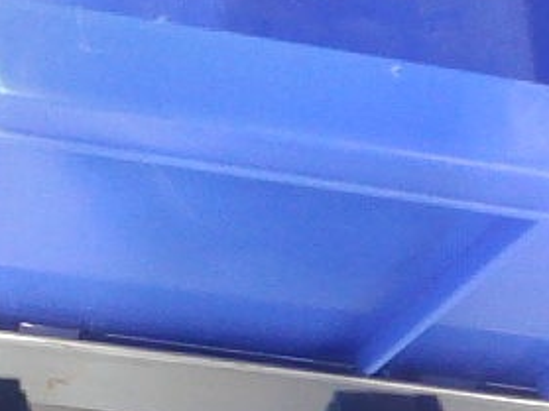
Q1. What's the depth to the surface at (217, 38), in millimeters?
A1. The surface at (217, 38) sits about 189 millimeters away.

Q2. The surface at (341, 331) is further than the surface at (304, 132) by how much, in millimeters?
A2. By about 128 millimeters.

Q3. Depth of the surface at (164, 85) from the viewer, in millimeters?
A3. Close to 181 millimeters.

Q4. Find out if the surface at (431, 193) is farther than 280 millimeters from the camera
A4. nope

Q5. Can you tell how far the surface at (414, 59) is from the camera, in millimeters?
A5. I'd estimate 430 millimeters.

Q6. Where along the depth axis is the surface at (136, 292), counting from the camera, in millimeters?
A6. Roughly 290 millimeters from the viewpoint.

